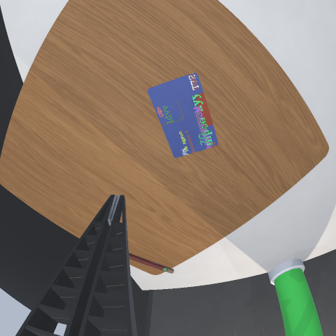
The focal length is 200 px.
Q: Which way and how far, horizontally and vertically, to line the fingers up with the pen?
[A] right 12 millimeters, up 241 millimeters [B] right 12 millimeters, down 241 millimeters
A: [B]
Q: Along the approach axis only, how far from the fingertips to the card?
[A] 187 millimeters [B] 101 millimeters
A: [B]
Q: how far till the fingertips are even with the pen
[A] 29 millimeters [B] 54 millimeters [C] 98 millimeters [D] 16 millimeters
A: [C]
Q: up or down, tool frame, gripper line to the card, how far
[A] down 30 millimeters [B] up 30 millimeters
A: [B]
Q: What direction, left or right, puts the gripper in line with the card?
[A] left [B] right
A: [B]
